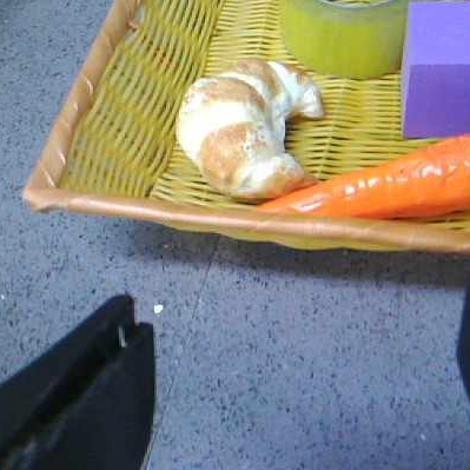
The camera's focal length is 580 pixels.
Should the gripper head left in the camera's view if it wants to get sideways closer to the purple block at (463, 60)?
no

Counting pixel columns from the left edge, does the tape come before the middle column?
no

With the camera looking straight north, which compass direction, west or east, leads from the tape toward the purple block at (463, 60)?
east

